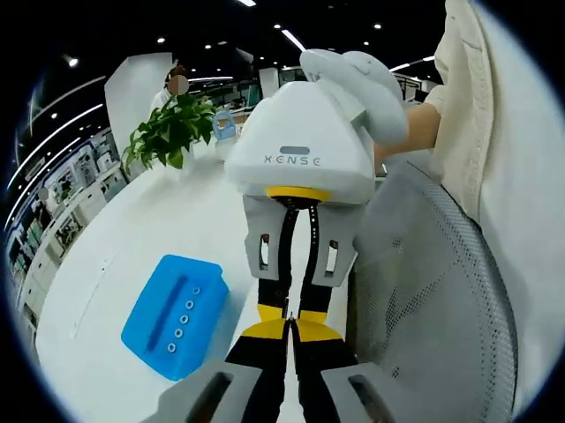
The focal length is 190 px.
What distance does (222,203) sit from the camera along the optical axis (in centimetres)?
44.1

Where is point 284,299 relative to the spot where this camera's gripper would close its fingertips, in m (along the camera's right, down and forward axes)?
(-0.009, -0.006, 0.016)

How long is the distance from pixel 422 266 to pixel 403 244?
46 millimetres

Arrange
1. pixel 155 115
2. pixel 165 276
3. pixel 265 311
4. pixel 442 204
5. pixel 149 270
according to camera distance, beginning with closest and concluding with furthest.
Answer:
pixel 265 311 → pixel 442 204 → pixel 165 276 → pixel 149 270 → pixel 155 115

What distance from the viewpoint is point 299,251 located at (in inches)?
12.06

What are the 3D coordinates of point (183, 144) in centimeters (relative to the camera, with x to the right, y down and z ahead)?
(-36.4, -28.0, 49.3)

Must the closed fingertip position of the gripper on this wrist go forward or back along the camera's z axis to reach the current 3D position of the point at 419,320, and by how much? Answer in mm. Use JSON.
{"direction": "forward", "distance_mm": 49}

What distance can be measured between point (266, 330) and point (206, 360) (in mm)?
173

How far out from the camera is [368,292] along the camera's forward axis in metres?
0.25

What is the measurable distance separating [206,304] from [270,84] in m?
6.29

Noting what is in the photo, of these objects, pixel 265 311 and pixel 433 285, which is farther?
pixel 433 285

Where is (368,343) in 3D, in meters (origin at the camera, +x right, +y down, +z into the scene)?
(0.104, 0.158, 0.204)

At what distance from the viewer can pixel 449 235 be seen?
0.15 m

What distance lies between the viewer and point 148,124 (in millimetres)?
411

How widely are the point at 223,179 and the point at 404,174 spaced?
0.50m

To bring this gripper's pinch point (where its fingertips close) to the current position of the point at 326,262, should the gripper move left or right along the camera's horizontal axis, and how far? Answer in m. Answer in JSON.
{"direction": "right", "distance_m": 0.019}

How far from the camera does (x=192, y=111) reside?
1.530ft

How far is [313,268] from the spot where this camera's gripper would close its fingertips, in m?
0.04

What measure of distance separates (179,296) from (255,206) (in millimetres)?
236

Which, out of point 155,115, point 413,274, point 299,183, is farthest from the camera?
point 155,115

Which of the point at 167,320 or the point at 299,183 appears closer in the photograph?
the point at 299,183

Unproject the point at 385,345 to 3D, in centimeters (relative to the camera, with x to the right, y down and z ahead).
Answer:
(12.1, 15.3, 18.7)

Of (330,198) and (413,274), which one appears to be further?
(413,274)

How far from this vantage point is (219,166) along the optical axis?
0.65 m

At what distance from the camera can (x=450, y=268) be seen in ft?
0.48

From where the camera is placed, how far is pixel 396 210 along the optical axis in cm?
23.9

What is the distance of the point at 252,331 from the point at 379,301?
8.27 inches
